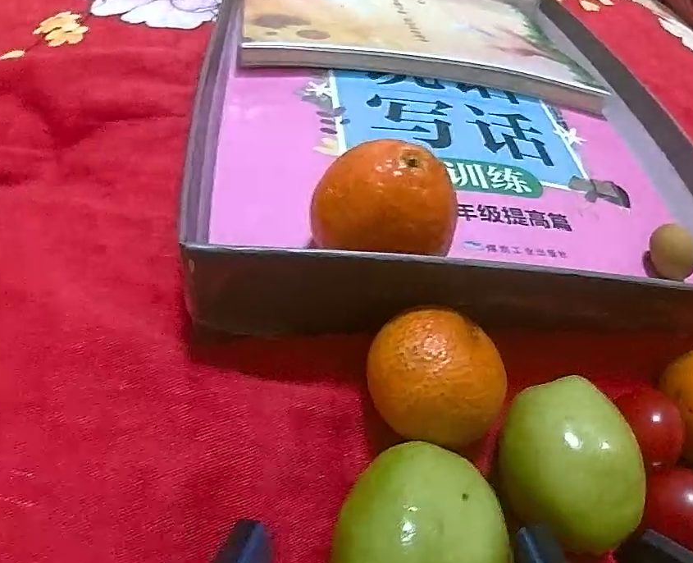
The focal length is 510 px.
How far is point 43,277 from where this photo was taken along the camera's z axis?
5.55 inches

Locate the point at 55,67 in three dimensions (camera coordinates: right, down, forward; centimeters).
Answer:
(-14.4, -11.5, 20.7)

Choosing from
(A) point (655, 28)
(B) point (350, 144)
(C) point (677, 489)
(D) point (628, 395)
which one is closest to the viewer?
(C) point (677, 489)

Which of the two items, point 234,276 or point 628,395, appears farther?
point 628,395

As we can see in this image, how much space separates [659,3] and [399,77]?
0.66 metres

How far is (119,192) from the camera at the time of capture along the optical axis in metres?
0.17

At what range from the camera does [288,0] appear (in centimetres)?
27.1

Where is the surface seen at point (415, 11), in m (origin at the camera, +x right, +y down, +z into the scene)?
(0.038, -0.176, 0.291)

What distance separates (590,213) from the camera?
0.658 ft

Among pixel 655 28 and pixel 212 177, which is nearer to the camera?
pixel 212 177

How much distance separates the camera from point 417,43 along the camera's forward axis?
24.9cm

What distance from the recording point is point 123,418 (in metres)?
0.12

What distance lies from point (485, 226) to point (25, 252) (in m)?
0.16

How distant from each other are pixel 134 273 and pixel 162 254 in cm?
1.1

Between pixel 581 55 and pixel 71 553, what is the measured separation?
14.69 inches

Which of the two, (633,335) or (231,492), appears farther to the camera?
(633,335)

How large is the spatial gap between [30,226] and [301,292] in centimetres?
11.0

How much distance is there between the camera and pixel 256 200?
17.2 centimetres

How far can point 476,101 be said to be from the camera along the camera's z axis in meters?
0.24

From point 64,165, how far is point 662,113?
0.29 metres

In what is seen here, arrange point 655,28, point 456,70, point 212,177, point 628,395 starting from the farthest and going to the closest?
point 655,28
point 456,70
point 212,177
point 628,395

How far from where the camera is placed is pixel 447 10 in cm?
30.2

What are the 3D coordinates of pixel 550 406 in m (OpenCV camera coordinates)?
(0.054, 0.032, 0.123)
